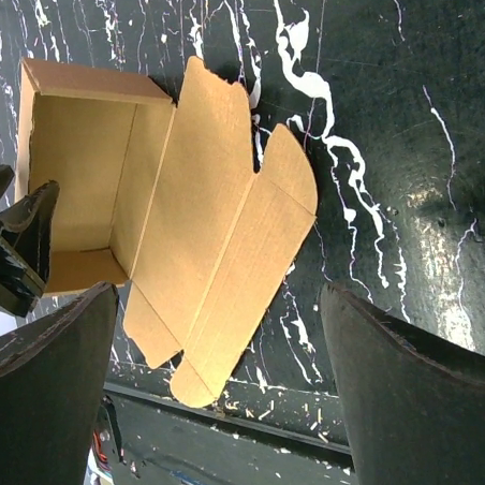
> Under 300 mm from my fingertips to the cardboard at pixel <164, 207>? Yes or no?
yes
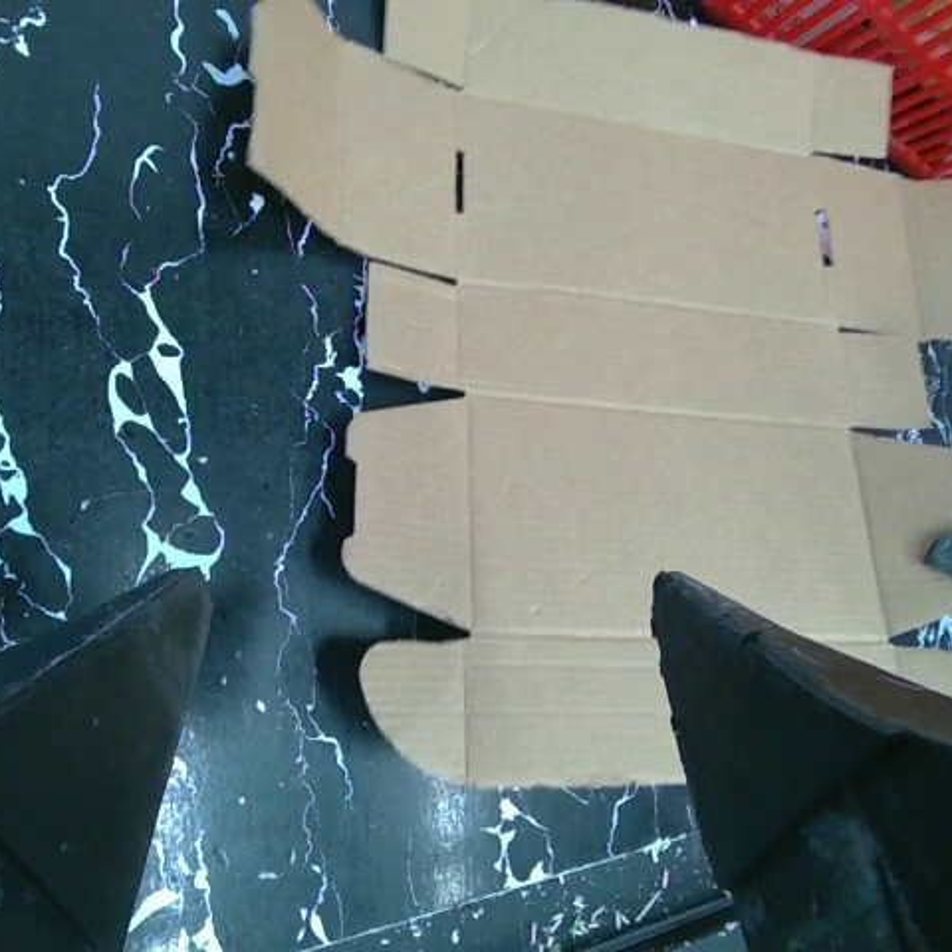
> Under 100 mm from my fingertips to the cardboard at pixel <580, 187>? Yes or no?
no
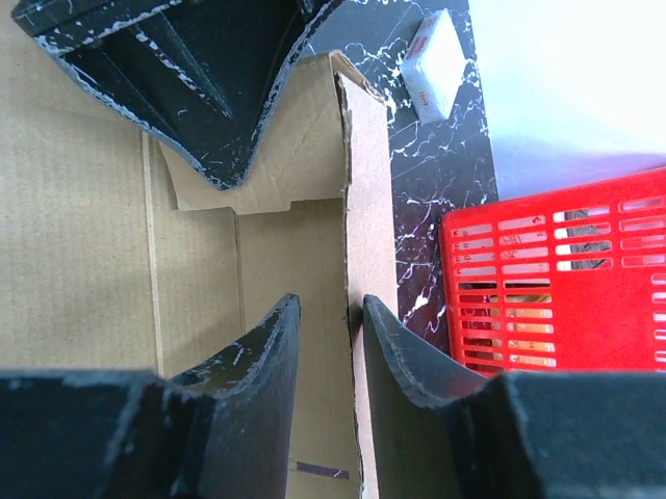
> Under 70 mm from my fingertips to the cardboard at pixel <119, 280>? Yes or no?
no
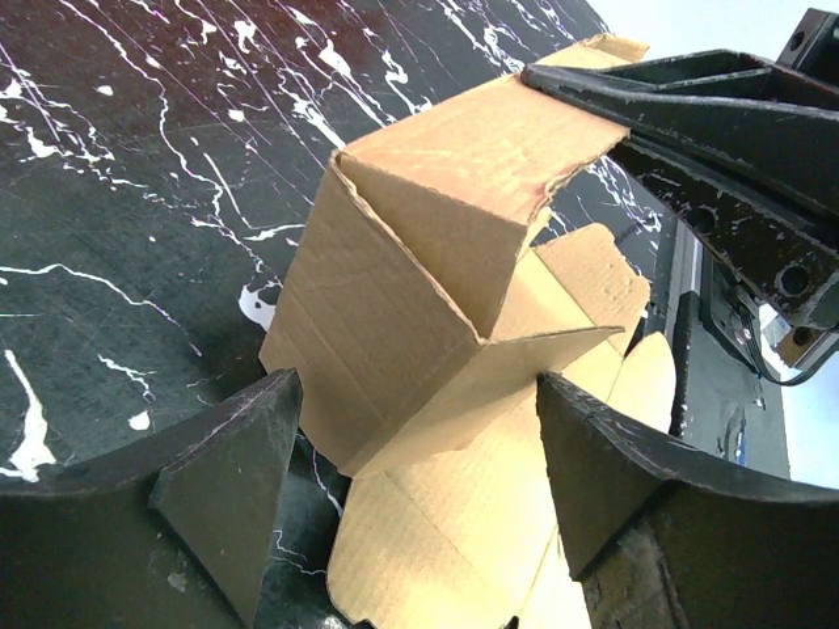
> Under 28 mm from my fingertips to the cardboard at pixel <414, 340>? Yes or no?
no
